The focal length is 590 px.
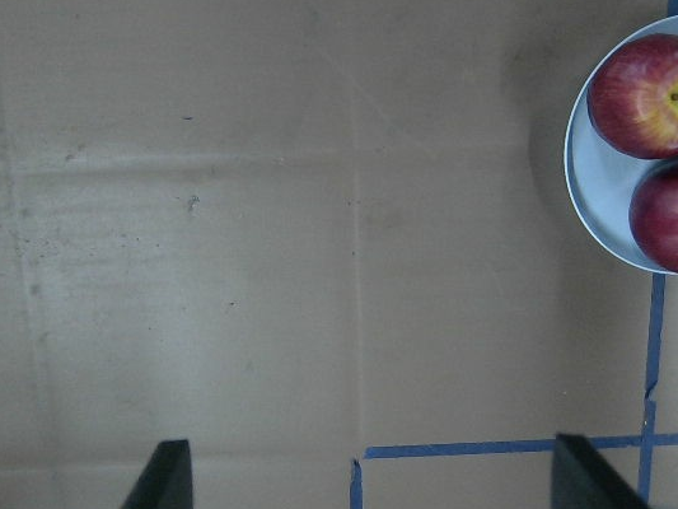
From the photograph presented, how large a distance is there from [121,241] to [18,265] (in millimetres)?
81

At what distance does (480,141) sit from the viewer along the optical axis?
1.422 feet

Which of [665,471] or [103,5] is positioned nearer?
[103,5]

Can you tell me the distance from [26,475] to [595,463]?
48.2cm

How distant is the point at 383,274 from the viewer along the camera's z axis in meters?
0.45

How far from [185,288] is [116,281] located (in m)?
0.05

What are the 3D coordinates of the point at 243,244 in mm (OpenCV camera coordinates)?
(-72, -7, 442)

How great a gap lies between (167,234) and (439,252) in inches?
8.08

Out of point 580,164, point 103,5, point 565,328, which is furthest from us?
point 565,328

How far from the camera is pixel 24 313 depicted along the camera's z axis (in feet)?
1.47

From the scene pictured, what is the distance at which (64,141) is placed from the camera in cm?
42.2

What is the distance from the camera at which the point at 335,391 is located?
469 millimetres

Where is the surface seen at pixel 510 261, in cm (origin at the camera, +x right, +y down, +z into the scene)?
(13.0, 0.5, 45.3)

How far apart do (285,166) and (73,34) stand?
175 millimetres

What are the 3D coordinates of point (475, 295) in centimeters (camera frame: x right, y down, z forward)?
(10.4, 3.2, 45.7)

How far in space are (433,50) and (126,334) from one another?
31.2 centimetres

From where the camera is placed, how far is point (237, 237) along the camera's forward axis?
44.1 cm

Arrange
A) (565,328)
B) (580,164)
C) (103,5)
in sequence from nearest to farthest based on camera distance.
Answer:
(103,5) < (580,164) < (565,328)

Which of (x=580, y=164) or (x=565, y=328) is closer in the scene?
(x=580, y=164)

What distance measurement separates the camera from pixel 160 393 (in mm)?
464

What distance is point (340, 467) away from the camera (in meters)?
0.48

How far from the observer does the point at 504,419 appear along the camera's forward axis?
1.573 feet
